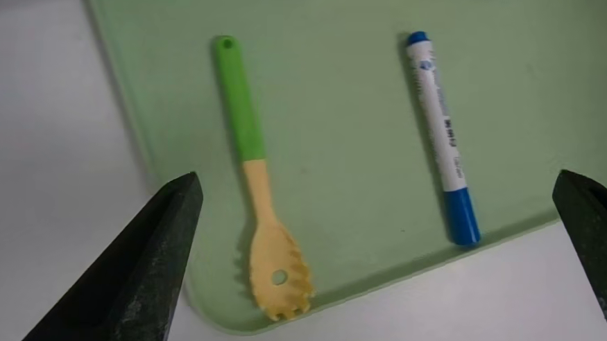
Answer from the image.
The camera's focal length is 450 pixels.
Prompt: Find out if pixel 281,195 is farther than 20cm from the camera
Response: Yep.

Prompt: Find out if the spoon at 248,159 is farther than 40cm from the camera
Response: Nope.

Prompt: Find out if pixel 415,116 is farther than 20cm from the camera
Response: Yep.

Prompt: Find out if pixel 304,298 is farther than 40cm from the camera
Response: Nope.

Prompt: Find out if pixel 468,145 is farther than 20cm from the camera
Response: Yep.

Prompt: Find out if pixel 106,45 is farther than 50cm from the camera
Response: Nope.

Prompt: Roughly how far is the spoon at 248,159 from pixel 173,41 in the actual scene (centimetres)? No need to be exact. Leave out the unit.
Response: 9

